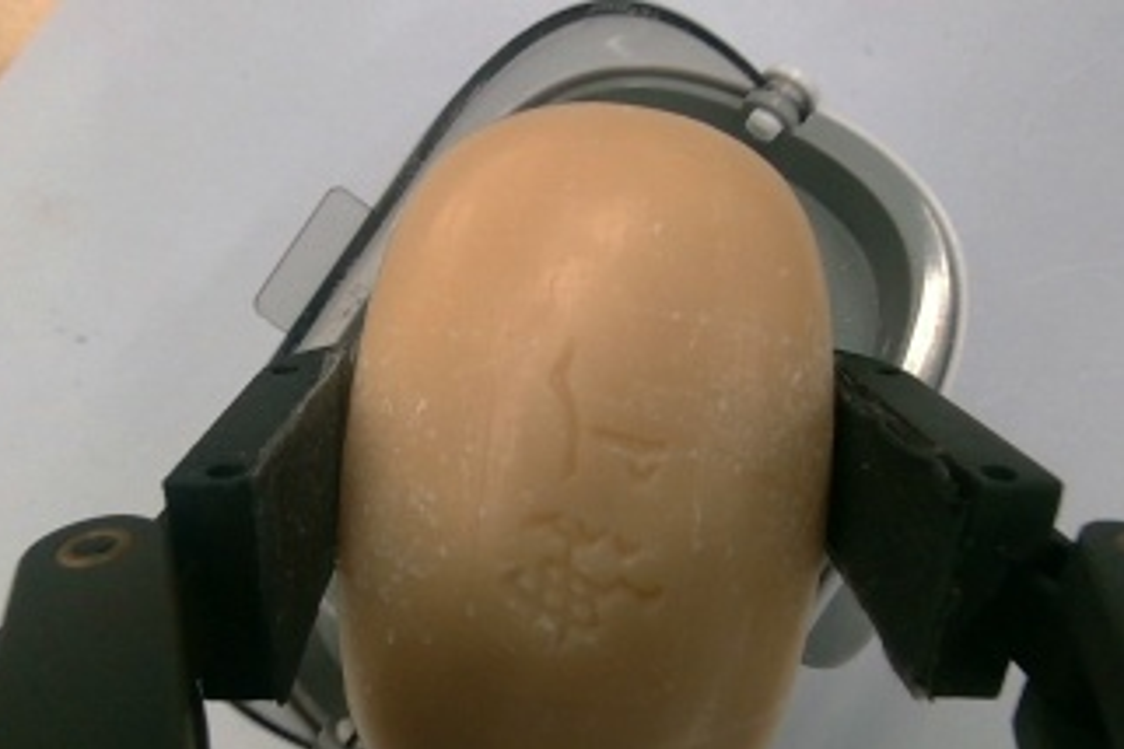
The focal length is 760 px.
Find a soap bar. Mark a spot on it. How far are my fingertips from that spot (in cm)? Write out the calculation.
Where the fingertips would meet: pixel (562, 387), depth: about 10.8 cm
Soap bar: pixel (586, 446), depth: about 7.8 cm
Forward = object depth - fingertip depth = 7.8 - 10.8 = -3.0 cm
Right of the fingertips: about 0.1 cm
Down from the fingertips: about 0.7 cm
Distance = sqrt(forward^2 + right^2 + down^2) = sqrt((-3.0)^2 + 0.1^2 + 0.7^2) = 3.1 cm
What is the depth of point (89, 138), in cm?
17.3
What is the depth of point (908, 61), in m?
0.165
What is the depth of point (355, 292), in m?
0.105
